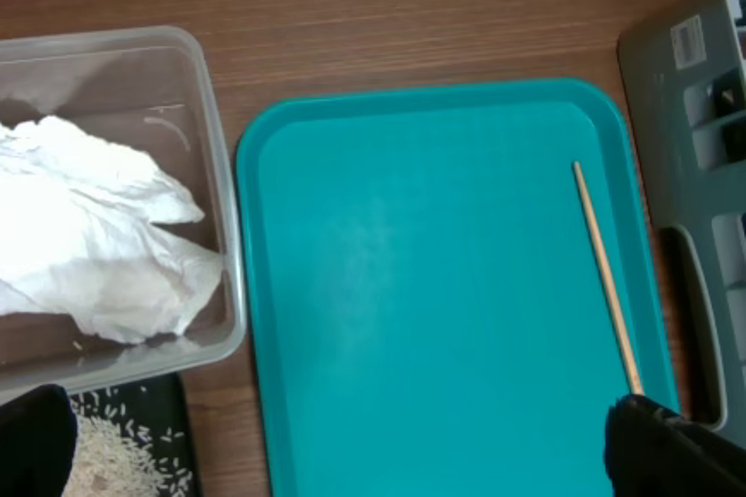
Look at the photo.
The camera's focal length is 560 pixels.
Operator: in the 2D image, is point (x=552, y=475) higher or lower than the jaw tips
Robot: lower
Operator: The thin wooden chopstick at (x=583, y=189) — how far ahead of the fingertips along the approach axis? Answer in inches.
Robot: ~13.2 in
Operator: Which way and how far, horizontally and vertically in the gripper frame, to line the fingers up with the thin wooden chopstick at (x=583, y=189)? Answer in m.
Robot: right: 0.191 m, down: 0.100 m
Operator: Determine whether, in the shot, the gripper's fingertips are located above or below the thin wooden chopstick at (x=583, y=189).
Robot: below
